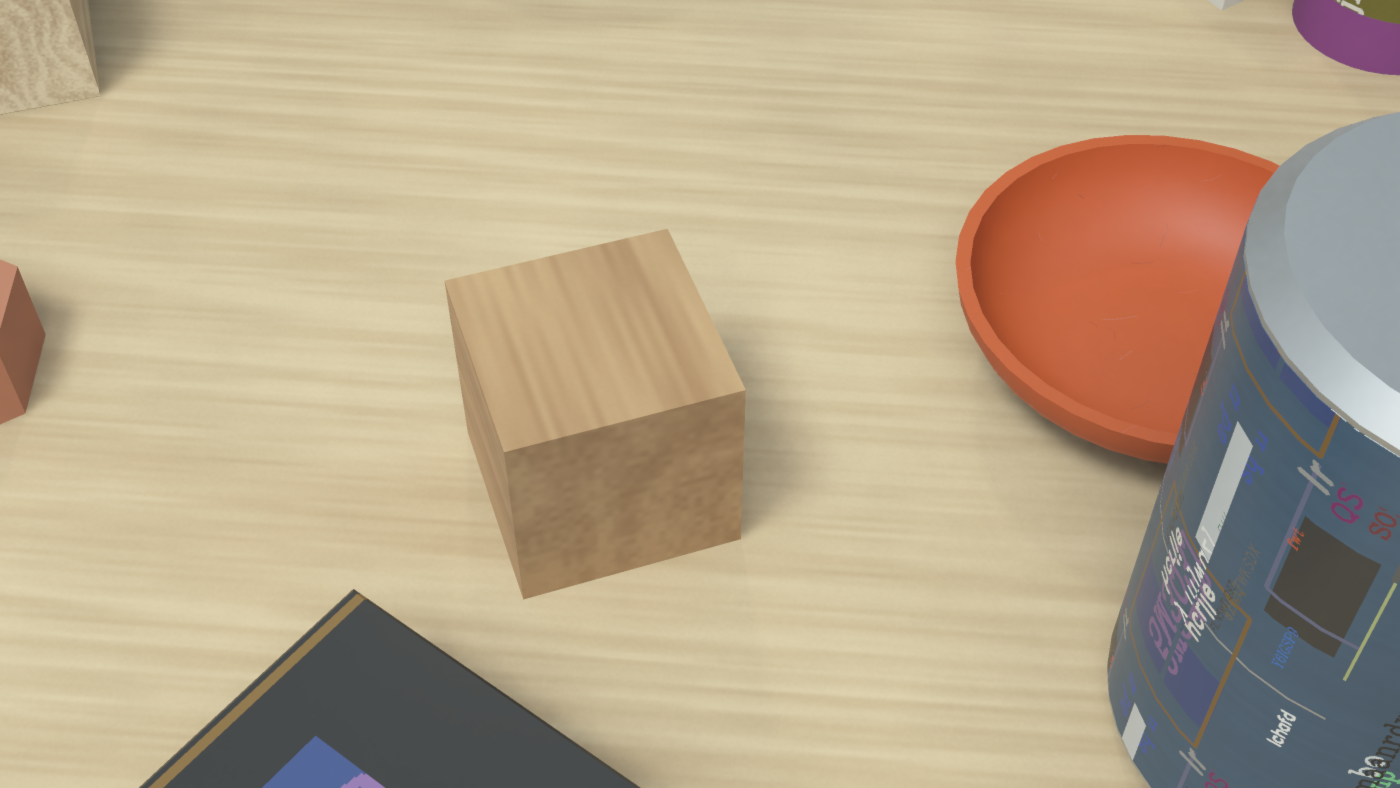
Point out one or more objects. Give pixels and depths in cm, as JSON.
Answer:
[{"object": "block", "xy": [599, 410], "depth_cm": 29.2}]

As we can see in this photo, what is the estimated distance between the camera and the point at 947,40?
431 millimetres

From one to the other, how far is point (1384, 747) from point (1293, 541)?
0.125 ft

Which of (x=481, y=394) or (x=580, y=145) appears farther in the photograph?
(x=580, y=145)

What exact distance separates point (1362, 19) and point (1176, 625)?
0.709 feet

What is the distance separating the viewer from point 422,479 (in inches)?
13.26

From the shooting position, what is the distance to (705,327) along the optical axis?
0.305 metres

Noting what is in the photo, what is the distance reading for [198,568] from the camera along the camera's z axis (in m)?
0.322

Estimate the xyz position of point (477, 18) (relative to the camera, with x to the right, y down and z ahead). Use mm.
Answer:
(-57, -96, 437)

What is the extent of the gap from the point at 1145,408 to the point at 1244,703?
10.1 cm

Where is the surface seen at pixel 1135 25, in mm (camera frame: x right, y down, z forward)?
(111, -94, 435)

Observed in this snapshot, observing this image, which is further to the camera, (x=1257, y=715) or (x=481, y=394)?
(x=481, y=394)

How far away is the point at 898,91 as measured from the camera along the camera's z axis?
1.369 ft

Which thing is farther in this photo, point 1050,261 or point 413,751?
point 1050,261

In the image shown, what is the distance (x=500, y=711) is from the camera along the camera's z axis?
0.269 metres

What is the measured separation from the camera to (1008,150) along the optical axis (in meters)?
0.403

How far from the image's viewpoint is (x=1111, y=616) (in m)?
0.316

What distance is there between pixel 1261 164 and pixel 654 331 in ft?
0.481
